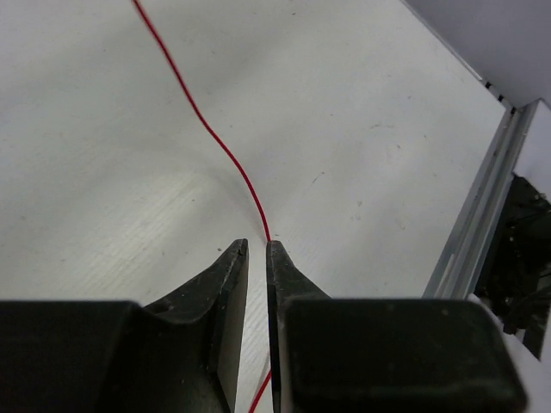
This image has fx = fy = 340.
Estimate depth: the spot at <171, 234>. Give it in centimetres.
25.9 cm
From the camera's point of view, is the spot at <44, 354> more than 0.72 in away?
yes
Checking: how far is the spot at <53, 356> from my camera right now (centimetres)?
3.1 cm
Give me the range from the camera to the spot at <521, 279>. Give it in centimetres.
38.5 cm
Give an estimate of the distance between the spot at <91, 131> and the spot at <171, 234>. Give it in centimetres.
10.2 cm
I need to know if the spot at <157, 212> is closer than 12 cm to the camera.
no
